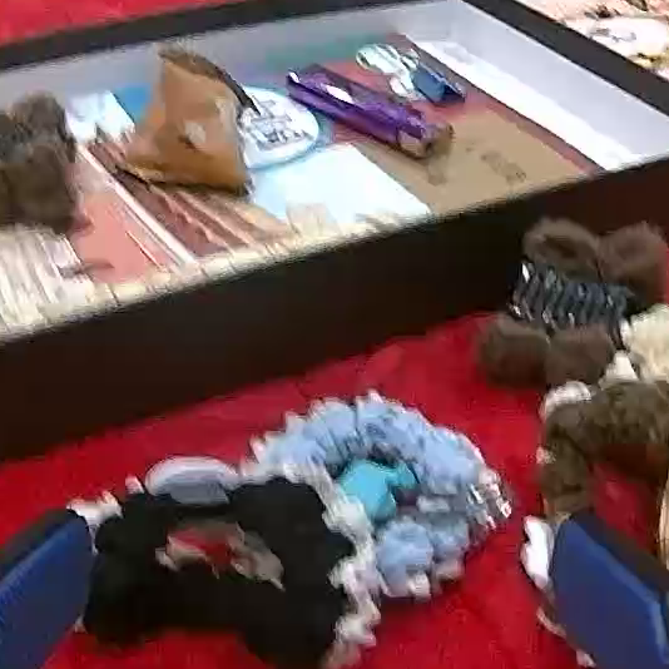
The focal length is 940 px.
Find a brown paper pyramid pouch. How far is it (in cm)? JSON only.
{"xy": [183, 140], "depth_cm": 34.3}
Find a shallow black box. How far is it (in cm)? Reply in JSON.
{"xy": [15, 395], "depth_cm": 23.3}
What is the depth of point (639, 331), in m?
0.250
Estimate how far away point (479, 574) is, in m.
0.217
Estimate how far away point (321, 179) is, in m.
0.360
